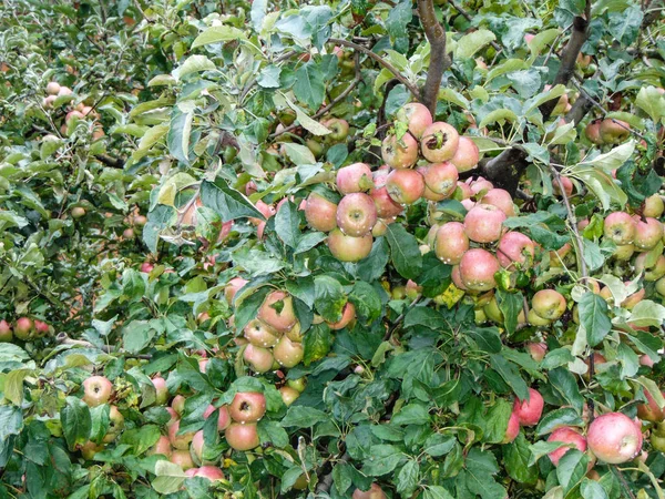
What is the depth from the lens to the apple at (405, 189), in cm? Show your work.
Edge pixels: (385, 186), (424, 186)
Real size parallel to the image plane ≈ 7.7 cm
Apparent size = 424 − 385 = 39 px
Focal length ≈ 700 px
Distance from the camera = focal length × real size / apparent size = 700 × 7.7 / 39 = 138.2 cm
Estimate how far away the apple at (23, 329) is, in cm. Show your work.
Edge pixels: (23, 316), (23, 340)
Real size parallel to the image plane ≈ 9.1 cm
Apparent size = 340 − 316 = 24 px
Distance from the camera = focal length × real size / apparent size = 700 × 9.1 / 24 = 265.4 cm
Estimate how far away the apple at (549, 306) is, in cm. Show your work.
Edge pixels: (531, 304), (567, 304)
Real size parallel to the image plane ≈ 7.7 cm
Apparent size = 567 − 531 = 36 px
Distance from the camera = focal length × real size / apparent size = 700 × 7.7 / 36 = 149.7 cm
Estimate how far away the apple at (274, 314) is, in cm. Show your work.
Edge pixels: (263, 301), (295, 323)
Real size parallel to the image plane ≈ 8.0 cm
Apparent size = √((295 − 263)² + (323 − 301)²) = 39 px
Distance from the camera = focal length × real size / apparent size = 700 × 8.0 / 39 = 143.6 cm
